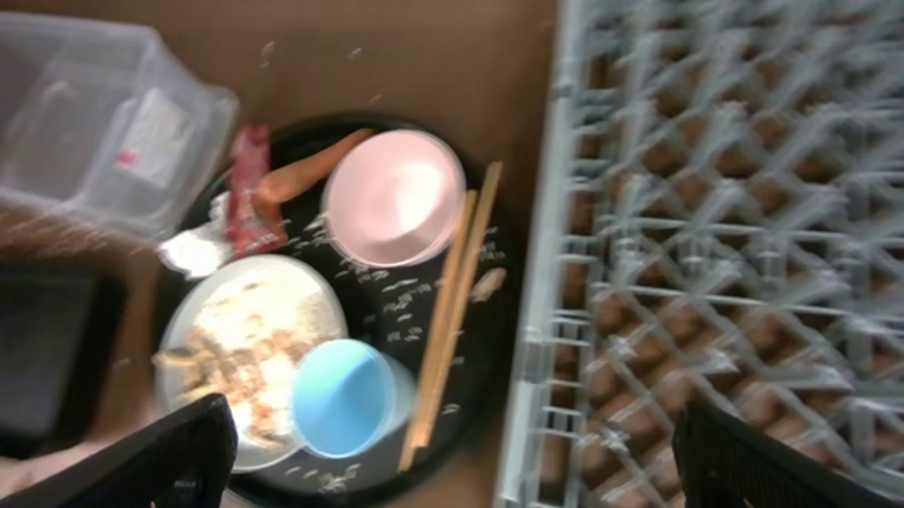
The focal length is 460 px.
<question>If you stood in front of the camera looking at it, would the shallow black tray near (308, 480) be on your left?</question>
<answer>no</answer>
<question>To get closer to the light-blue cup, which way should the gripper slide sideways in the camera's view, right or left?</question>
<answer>left</answer>
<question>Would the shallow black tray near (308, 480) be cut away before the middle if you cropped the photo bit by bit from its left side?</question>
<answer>yes</answer>
